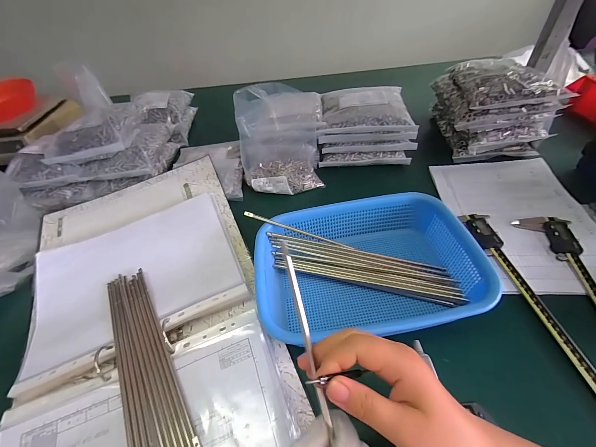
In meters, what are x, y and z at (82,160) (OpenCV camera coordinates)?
(-0.480, -0.140, 0.612)

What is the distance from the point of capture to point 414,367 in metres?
0.186

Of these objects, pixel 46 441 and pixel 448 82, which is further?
pixel 448 82

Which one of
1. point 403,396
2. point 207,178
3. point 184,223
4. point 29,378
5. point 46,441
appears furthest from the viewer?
point 207,178

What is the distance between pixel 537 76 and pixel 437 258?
37.7 cm

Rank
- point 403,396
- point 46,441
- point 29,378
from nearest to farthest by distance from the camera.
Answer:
point 403,396
point 46,441
point 29,378

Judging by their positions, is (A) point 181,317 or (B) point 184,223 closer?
(A) point 181,317

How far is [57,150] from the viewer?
59.4 centimetres

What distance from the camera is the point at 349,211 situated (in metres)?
0.460

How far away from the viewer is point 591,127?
1.837 feet

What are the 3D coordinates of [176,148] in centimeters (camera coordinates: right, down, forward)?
(-31.6, -19.6, 71.3)

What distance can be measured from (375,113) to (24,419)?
2.215ft

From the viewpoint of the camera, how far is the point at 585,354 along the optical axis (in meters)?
0.307

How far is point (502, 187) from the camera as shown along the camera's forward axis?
0.507 metres

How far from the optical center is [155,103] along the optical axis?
728 millimetres

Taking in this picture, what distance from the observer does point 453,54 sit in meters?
0.917

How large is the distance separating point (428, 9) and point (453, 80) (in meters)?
0.498

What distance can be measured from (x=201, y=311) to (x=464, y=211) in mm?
461

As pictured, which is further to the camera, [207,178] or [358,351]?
[207,178]

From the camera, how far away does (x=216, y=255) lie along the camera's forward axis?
45.5 cm

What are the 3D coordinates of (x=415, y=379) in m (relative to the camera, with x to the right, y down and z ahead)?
(0.079, 0.104, 0.183)

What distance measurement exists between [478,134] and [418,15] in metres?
0.646

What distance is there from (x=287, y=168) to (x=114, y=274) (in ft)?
1.213
